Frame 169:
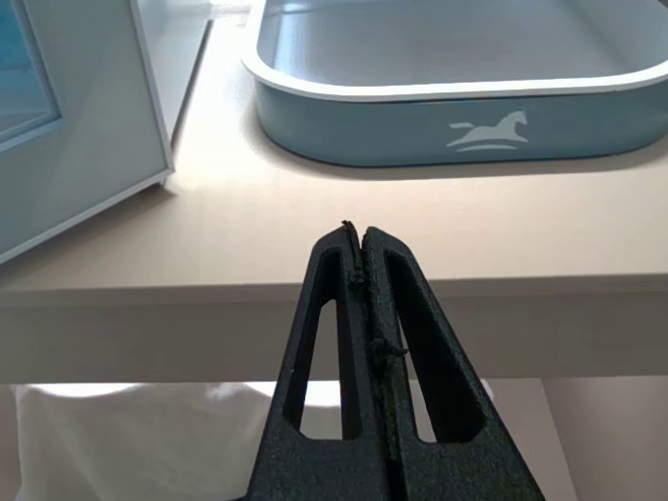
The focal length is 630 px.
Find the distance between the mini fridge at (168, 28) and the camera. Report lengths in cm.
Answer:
Roughly 50.2 cm from the viewpoint.
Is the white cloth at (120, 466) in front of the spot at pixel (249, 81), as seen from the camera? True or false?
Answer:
False.
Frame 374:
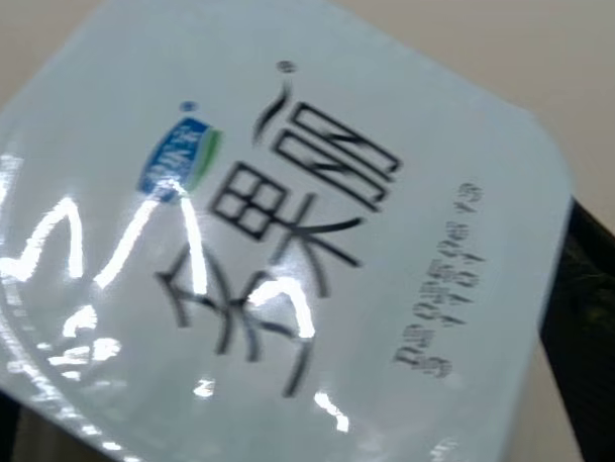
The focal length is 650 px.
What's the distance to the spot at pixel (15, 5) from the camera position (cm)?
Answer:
The spot at pixel (15, 5) sits about 15.3 cm away.
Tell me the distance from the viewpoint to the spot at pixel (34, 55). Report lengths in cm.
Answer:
I'd estimate 15.0 cm.
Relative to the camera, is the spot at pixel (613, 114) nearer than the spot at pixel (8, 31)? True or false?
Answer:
False.
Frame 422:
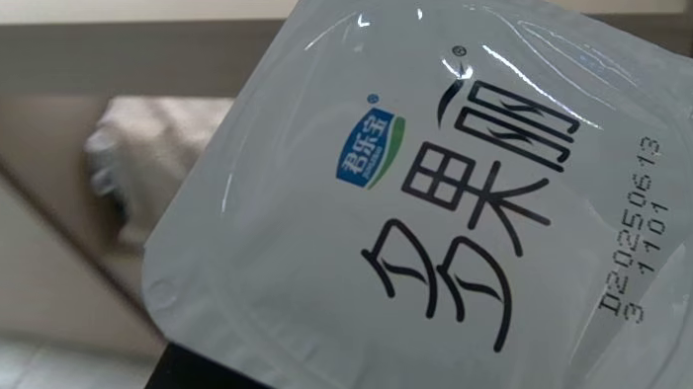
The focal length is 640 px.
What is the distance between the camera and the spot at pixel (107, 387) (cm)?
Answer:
The camera is 141.3 cm from the spot at pixel (107, 387).
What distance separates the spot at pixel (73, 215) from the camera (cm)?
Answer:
Its depth is about 101.6 cm.
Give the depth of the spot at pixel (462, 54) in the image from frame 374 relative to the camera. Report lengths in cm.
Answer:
It's 19.2 cm away.
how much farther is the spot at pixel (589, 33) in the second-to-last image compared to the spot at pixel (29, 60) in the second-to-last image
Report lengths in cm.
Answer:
6.3 cm.
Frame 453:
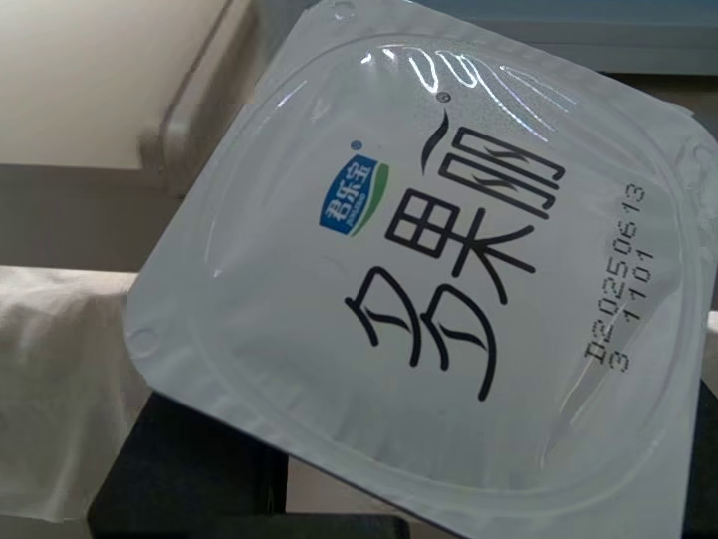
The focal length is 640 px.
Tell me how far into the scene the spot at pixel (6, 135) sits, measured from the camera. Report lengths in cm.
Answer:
It's about 42.3 cm away.
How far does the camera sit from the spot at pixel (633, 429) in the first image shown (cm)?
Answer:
Roughly 64.0 cm.
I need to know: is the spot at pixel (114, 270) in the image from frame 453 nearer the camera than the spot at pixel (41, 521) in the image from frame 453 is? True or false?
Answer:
True.
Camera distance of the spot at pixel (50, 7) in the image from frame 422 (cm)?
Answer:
About 63.2 cm.
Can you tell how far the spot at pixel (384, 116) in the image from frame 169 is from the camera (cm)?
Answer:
It's 44.2 cm away.
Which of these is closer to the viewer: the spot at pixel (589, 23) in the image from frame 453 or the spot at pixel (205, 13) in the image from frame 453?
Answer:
It's the spot at pixel (589, 23) in the image from frame 453.
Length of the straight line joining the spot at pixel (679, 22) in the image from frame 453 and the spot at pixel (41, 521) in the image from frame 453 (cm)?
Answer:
I get 83.6 cm.
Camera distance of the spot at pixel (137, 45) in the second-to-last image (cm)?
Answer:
Estimated at 60.8 cm.
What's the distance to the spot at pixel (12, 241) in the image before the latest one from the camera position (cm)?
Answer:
Close to 105.8 cm.
